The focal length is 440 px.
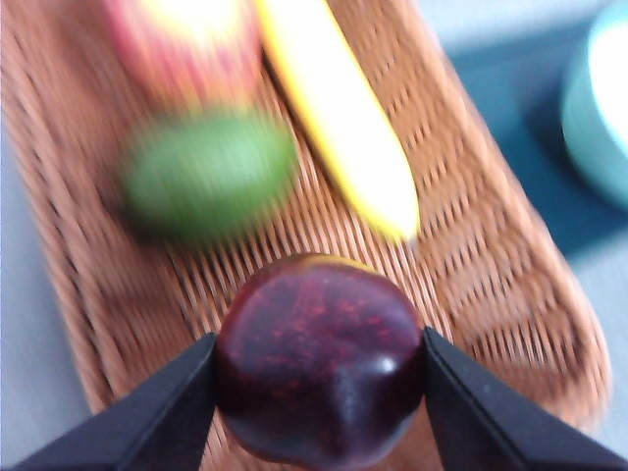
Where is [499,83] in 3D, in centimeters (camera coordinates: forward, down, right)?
(32.0, -10.9, 12.8)

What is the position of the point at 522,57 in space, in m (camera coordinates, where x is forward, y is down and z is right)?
(0.334, -0.133, 0.150)

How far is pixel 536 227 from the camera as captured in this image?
0.678 ft

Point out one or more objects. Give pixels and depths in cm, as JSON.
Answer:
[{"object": "glossy dark maroon plum", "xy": [321, 358], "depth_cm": 9.9}, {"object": "green fruit", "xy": [208, 176], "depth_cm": 18.8}, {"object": "yellow banana", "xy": [339, 112], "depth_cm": 22.5}, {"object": "red-yellow apple", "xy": [187, 44], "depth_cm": 19.4}]

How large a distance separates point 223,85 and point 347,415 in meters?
0.161

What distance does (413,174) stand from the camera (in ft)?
0.802

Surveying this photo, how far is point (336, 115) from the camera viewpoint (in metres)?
0.225

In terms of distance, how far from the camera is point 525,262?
20.7 cm

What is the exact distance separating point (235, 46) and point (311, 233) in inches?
3.93

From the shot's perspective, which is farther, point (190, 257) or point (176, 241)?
point (190, 257)

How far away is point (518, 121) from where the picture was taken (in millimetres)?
311

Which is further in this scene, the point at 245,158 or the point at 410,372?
the point at 245,158

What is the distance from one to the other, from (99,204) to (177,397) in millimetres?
131

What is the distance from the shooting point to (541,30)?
349mm

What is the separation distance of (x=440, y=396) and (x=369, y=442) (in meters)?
0.019

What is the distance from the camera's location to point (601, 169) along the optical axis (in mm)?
262

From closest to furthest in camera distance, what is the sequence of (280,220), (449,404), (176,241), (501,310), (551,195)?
1. (449,404)
2. (176,241)
3. (501,310)
4. (280,220)
5. (551,195)

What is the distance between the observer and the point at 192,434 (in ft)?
0.321
